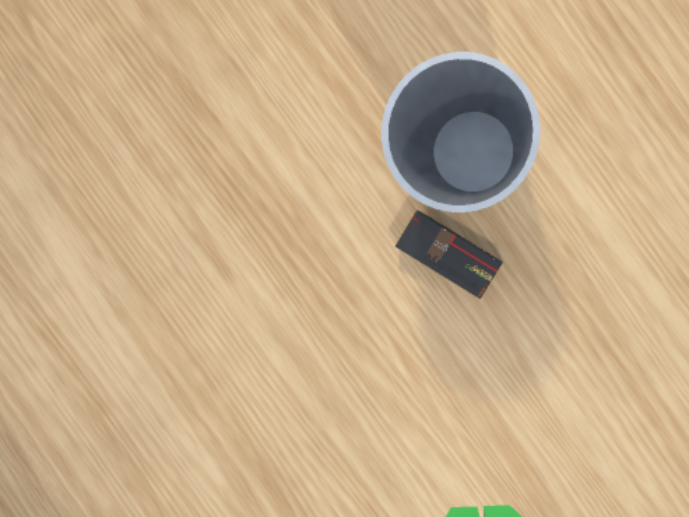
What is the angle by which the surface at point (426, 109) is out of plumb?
7 deg
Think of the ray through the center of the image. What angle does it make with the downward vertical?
13 deg
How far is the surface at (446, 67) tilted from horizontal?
82 deg
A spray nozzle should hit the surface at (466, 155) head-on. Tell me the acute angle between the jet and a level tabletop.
90 deg
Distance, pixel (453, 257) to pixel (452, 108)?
7.6 centimetres
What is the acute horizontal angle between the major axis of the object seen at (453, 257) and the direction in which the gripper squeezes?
33 deg
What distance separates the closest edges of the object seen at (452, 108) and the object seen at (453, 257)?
1.6 centimetres
